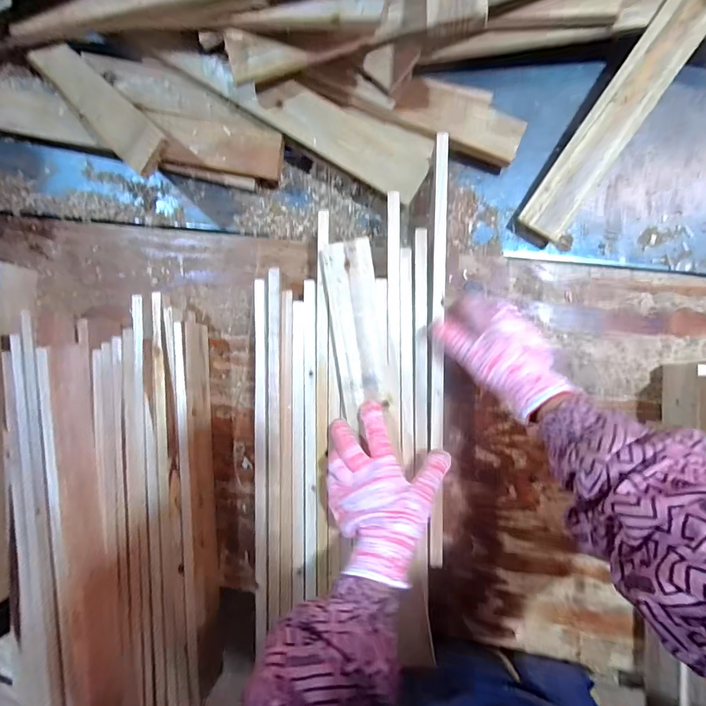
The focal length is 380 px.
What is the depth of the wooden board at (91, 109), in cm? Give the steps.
Opposite edges: (33, 50), (159, 163)
Real span ≈ 24.2 cm
Apparent span = √((159 − 33)² + (163 − 50)²) = 169 px
Depth = focal length × real span / apparent span = 380 × 24.2 / 169 = 54.4 cm
